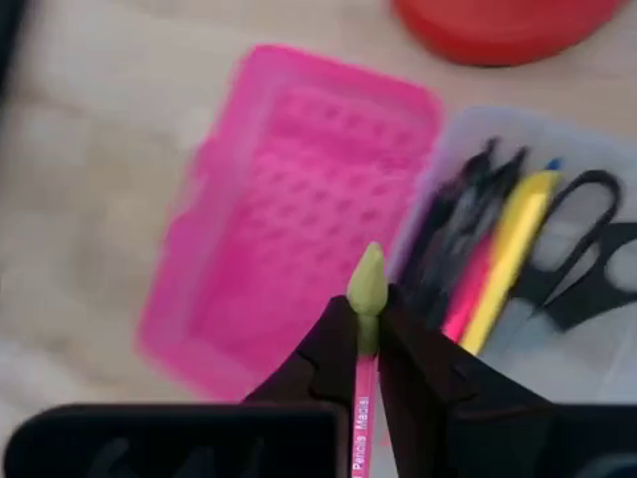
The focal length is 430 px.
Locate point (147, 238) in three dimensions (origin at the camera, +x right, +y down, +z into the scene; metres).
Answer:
(-0.140, 0.000, 0.354)

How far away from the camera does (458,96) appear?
0.860 ft

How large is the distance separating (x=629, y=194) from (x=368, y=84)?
0.162 metres

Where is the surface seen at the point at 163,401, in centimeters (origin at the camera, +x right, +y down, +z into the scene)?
(-11.9, 12.5, 32.9)

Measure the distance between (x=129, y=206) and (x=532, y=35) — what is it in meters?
0.319

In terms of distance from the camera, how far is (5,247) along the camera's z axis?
427 millimetres

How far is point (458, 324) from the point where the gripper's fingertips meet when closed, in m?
0.131

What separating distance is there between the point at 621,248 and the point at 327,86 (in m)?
0.201

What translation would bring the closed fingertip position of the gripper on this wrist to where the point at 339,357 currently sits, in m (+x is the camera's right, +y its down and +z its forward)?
(-0.008, 0.001, -0.037)

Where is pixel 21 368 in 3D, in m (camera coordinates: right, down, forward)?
(-0.279, 0.122, 0.402)

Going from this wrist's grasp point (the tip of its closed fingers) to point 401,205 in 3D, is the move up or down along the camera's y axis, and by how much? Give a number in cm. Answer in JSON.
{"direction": "up", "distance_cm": 4.0}

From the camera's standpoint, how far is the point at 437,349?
0.075 metres

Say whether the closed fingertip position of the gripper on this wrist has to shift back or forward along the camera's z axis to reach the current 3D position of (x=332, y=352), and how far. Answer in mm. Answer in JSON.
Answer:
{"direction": "back", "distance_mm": 35}

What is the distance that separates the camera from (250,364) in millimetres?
300

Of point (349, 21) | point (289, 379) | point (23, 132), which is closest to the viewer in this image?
point (289, 379)

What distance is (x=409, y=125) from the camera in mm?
270

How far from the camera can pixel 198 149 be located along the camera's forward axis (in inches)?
13.40

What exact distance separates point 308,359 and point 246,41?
1.041ft

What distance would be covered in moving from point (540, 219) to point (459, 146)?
68 millimetres

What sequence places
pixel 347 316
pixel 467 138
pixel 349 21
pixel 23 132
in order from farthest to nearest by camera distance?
1. pixel 23 132
2. pixel 349 21
3. pixel 467 138
4. pixel 347 316

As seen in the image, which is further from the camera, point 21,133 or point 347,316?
point 21,133

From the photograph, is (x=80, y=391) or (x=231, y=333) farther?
(x=80, y=391)

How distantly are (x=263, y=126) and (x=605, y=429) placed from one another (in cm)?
30.3

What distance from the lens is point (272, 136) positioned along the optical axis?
310 millimetres

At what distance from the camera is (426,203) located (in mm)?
257

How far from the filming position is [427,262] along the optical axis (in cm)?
23.5

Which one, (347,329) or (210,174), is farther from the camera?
(210,174)
